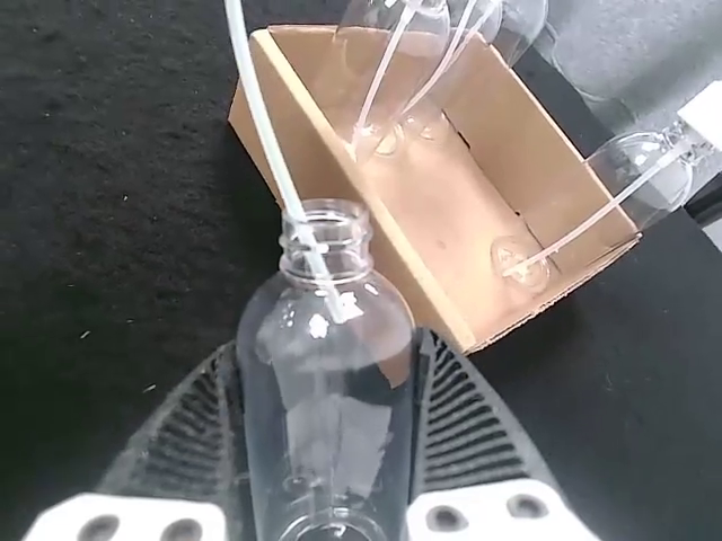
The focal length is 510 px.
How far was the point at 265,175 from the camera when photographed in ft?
0.74

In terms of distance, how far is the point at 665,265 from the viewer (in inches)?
13.42

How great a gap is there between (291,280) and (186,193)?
10.5 centimetres

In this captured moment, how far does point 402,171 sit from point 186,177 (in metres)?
0.11

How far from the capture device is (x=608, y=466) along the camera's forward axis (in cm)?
24.0

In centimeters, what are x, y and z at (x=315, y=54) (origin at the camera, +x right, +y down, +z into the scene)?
(-1.8, -9.6, 23.3)

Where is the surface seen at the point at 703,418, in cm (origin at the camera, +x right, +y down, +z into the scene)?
(19.5, 8.6, 28.6)

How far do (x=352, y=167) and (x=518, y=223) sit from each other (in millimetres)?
147

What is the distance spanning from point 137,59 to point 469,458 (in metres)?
0.22

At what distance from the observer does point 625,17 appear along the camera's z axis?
0.50 m

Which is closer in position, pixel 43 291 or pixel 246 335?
pixel 246 335

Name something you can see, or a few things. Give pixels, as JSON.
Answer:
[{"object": "clear open-necked bottle", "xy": [327, 373]}]

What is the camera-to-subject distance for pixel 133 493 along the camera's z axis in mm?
84

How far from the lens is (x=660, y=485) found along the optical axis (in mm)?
249

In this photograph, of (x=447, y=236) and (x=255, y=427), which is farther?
(x=447, y=236)

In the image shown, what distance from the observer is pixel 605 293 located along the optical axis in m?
0.30

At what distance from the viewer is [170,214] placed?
0.20 metres
